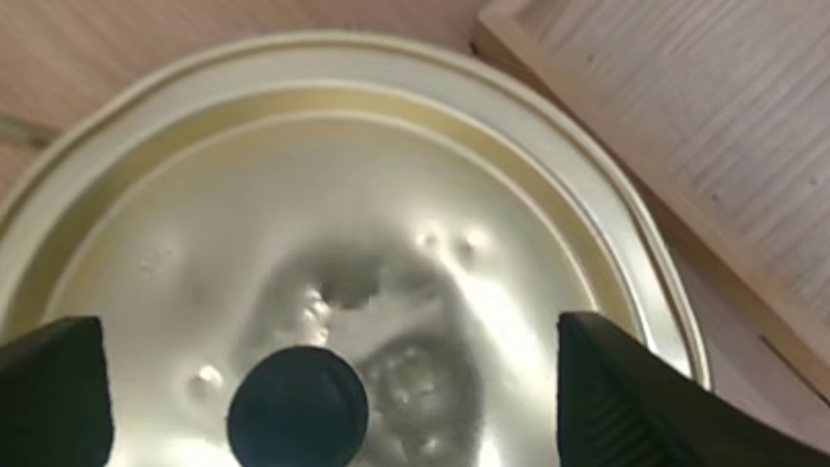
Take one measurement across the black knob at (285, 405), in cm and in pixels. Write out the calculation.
Physical size ≈ 2.6 cm
Edges: (250, 370), (345, 466)
Size in the image = √((345 - 250)² + (466 - 370)²) = 135 px
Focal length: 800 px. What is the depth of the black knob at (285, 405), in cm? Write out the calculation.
Depth = focal length · physical size / size in the image = 800 · 2.6 / 135 = 15.4 cm
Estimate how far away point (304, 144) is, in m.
0.188
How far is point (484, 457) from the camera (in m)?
0.168
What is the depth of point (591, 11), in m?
0.259
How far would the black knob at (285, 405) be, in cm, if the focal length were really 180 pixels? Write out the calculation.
Depth = focal length · physical size / size in the image = 180 · 2.6 / 135 = 3.5 cm
